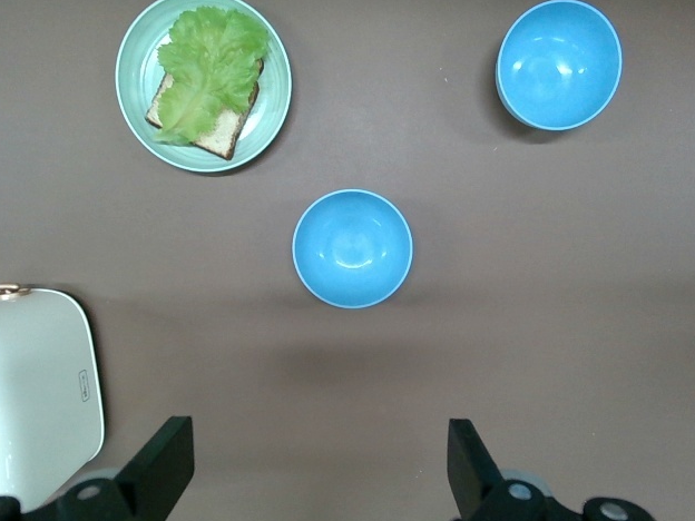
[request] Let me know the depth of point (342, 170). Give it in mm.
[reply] About 535 mm from the camera.
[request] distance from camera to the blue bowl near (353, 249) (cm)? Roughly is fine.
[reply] 54 cm.
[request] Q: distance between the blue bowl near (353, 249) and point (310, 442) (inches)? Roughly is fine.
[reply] 11 in or so.
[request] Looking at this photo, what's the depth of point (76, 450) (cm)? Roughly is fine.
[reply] 51 cm from the camera.
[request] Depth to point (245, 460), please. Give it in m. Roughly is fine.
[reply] Maybe 0.58 m.
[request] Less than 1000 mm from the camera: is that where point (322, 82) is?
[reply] Yep
